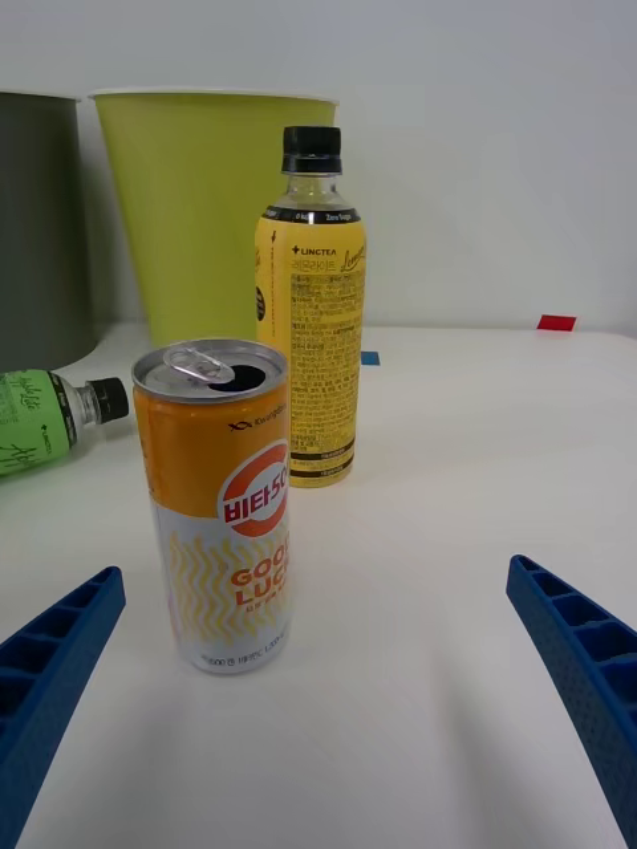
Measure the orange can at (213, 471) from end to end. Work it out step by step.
True size ≈ 13.8 cm
Endpoints: (209, 339), (220, 671)
Size in pixels = √((220 − 209)² + (671 − 339)²) = 332 px
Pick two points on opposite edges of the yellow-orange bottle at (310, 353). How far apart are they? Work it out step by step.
True size ≈ 20.5 cm
Endpoints: (310, 126), (310, 486)
Size in pixels = 486 − 126 = 360 px
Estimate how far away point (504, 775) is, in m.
0.190
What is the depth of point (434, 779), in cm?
18.8
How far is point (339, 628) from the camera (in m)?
0.246
